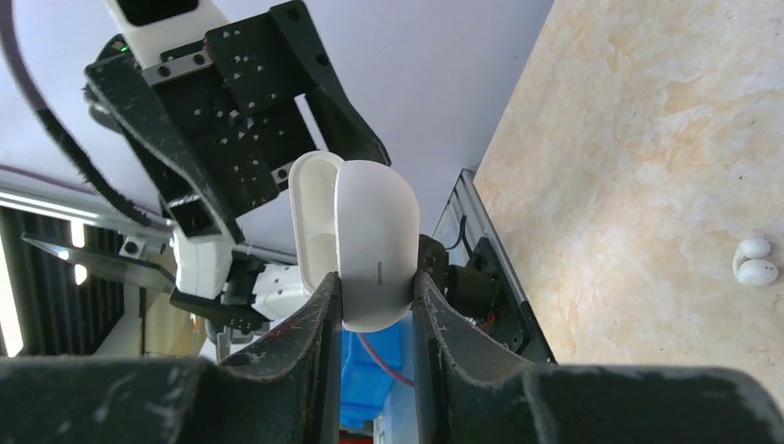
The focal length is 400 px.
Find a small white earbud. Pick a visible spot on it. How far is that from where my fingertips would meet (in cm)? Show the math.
Where the fingertips would meet: pixel (381, 280), depth ≈ 14.9 cm
Small white earbud: pixel (755, 270), depth ≈ 21.9 cm
Ahead = object depth - fingertip depth = 21.9 - 14.9 = 7.0 cm
Right of the fingertips ≈ 20.5 cm
Down from the fingertips ≈ 0.5 cm
Straight-line distance = √(ahead² + right² + down²) = √(7.0² + 20.5² + 0.5²) = 21.7 cm
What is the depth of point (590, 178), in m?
0.395
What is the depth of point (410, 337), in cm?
82.2
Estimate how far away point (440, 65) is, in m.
0.656
